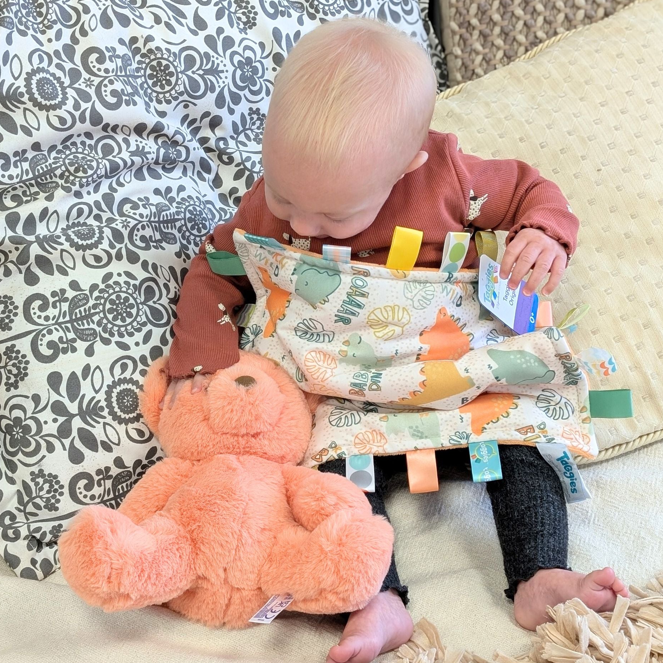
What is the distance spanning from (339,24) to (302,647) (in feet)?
2.13

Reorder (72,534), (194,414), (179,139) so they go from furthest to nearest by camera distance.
(179,139) → (194,414) → (72,534)

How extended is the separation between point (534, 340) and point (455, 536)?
0.25m

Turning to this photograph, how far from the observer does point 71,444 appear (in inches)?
34.3

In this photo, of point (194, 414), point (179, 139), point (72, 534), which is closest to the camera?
point (72, 534)

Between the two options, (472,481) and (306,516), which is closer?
(306,516)

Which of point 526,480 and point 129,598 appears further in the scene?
point 526,480

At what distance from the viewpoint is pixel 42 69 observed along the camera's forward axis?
0.93 m

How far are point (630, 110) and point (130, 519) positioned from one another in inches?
34.2

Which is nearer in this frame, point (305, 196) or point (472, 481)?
point (305, 196)

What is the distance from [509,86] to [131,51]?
0.56m

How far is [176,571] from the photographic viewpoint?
2.40 ft

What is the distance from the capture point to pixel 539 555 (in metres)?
0.80

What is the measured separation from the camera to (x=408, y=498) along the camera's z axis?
0.93 metres

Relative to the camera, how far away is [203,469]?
2.66 ft

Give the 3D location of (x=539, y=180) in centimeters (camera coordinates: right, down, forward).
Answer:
(26, -19, 93)

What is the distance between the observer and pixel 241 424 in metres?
0.82

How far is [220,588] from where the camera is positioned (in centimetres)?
75

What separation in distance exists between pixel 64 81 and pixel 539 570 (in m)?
0.80

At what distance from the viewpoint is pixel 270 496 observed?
2.60 feet

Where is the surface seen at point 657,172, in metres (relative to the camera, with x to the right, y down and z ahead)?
(0.45, -0.22, 1.04)

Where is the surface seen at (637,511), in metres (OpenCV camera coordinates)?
(0.36, 0.21, 0.88)

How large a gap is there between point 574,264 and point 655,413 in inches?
8.8
